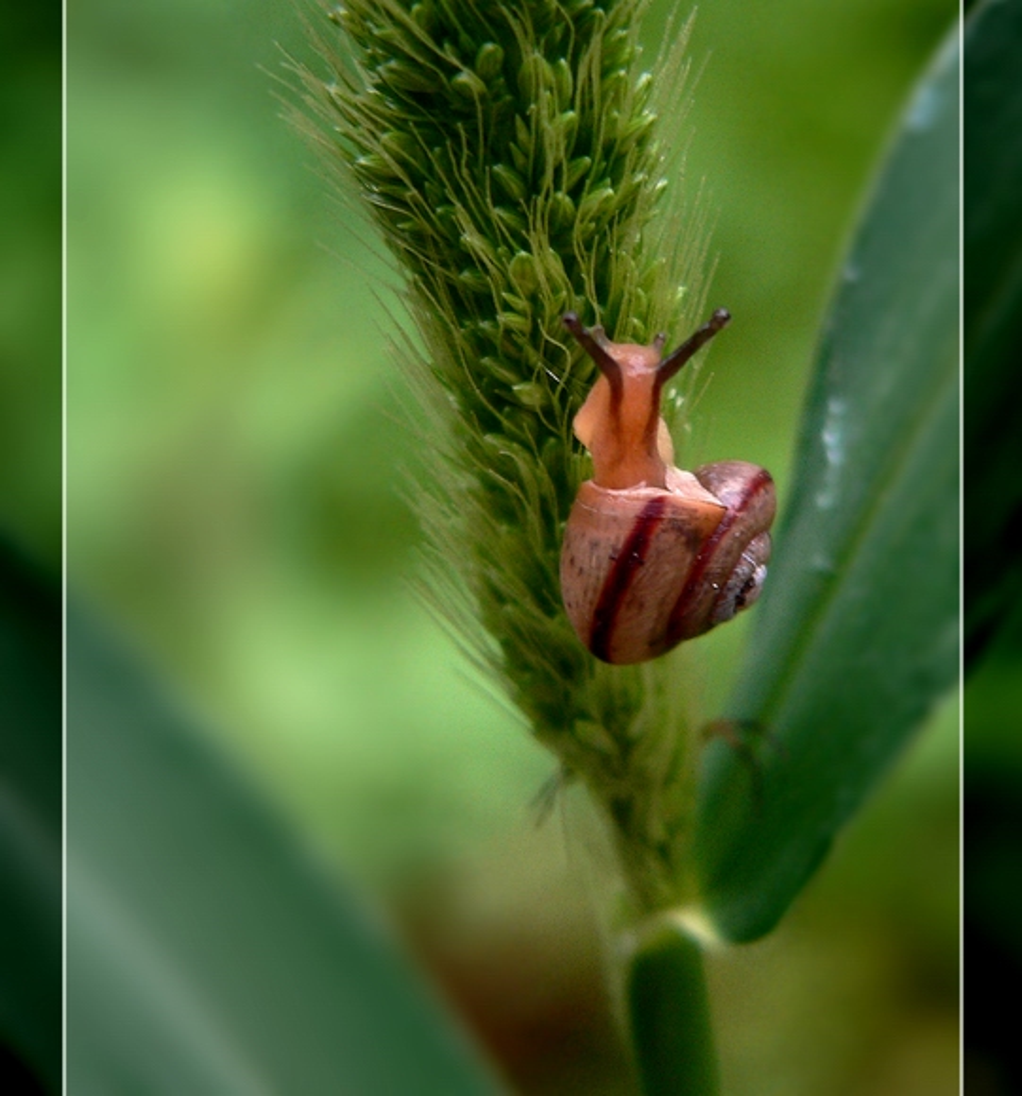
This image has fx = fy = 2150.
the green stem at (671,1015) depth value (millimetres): 122
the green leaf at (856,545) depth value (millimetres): 126
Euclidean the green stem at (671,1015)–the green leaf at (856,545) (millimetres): 29
